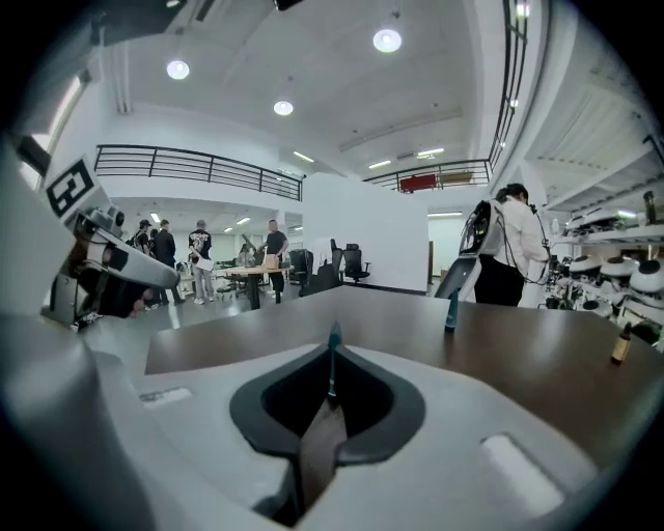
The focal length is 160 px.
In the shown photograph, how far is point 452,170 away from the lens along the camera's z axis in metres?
3.70

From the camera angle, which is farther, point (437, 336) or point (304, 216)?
point (304, 216)

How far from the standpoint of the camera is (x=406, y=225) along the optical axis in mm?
3267

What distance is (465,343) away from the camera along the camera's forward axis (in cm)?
25.0

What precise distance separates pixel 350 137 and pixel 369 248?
526.8 centimetres

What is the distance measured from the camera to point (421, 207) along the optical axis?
119.93 inches

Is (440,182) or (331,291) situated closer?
(331,291)

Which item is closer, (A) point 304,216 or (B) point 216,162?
(B) point 216,162

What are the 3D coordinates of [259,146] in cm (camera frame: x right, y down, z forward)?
(-236.9, -393.6, 396.9)

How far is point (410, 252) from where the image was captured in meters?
3.26

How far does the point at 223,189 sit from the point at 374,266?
4.25 meters

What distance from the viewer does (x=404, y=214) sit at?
10.706ft

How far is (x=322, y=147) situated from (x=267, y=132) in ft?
8.62

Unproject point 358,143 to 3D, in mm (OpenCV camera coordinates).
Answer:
(1040, -5454, 5653)

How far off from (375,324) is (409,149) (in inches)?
336.27

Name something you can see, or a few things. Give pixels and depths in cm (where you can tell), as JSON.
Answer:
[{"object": "brown bottle", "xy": [619, 345]}, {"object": "dark bottle", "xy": [450, 311], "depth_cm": 30.4}, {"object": "teal bottle", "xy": [333, 358]}]

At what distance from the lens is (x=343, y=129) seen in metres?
4.88

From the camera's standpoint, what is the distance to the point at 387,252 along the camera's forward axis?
3.55m
